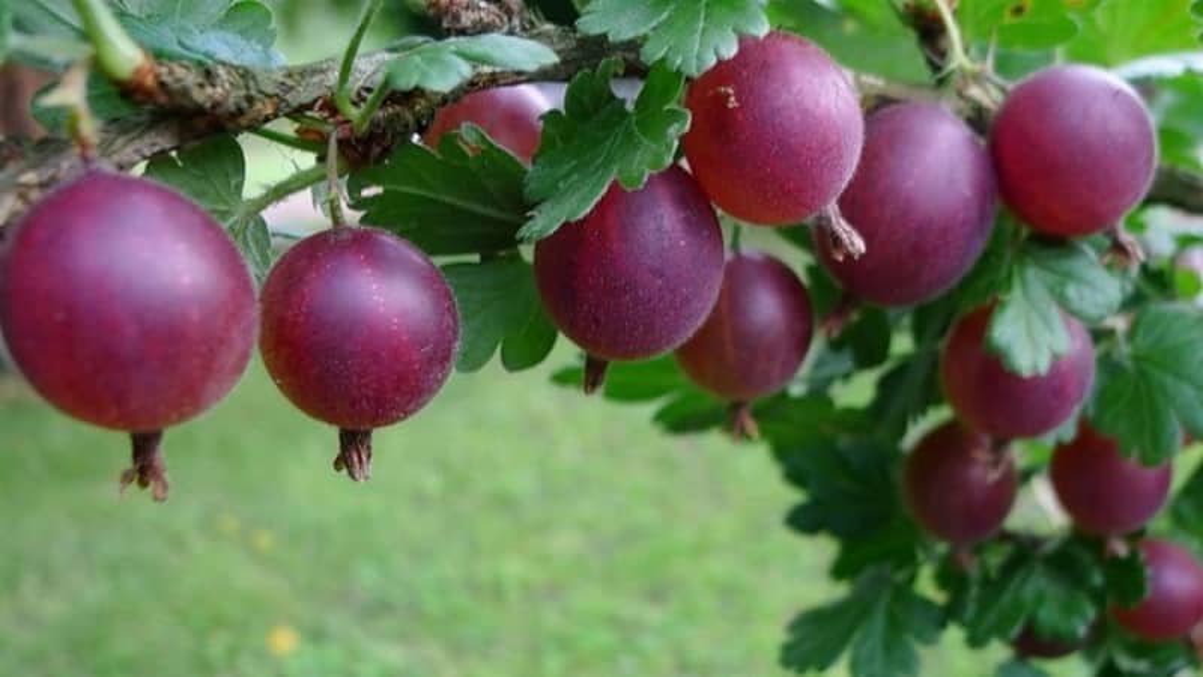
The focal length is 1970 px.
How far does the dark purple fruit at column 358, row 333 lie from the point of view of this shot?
194 millimetres.

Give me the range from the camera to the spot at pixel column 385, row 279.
195 millimetres.

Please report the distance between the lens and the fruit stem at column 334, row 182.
201 millimetres.

